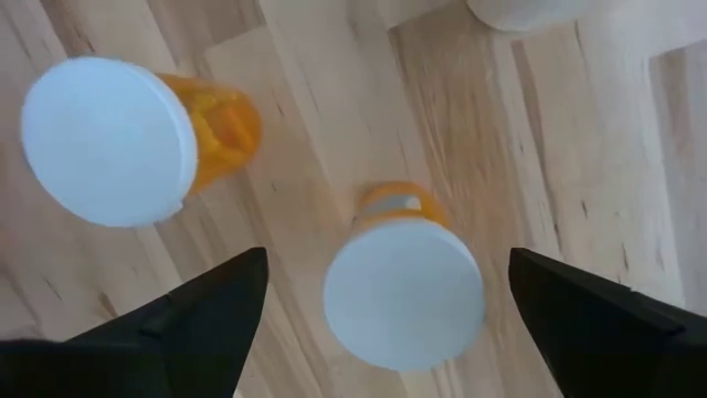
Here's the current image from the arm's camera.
How wide do my fingers need to spread to hold the white cap at 108,139? ~0.044 metres
the depth at the white cap at 108,139? ~0.091 metres
